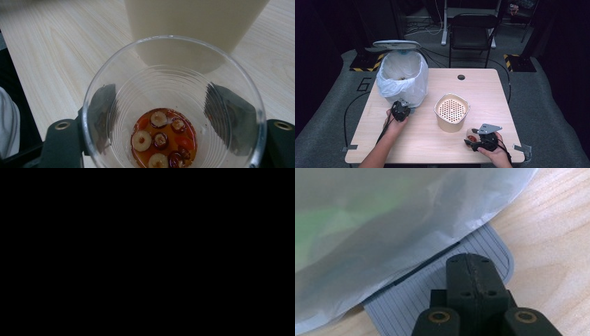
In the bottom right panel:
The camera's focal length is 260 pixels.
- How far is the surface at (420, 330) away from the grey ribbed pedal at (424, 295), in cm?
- 4.9 centimetres.
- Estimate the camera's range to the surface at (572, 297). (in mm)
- 122 millimetres.
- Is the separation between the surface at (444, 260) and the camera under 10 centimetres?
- No.
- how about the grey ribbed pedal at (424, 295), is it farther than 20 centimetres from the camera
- No.
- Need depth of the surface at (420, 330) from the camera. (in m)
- 0.067 metres.
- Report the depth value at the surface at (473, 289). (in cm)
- 8.6 centimetres.
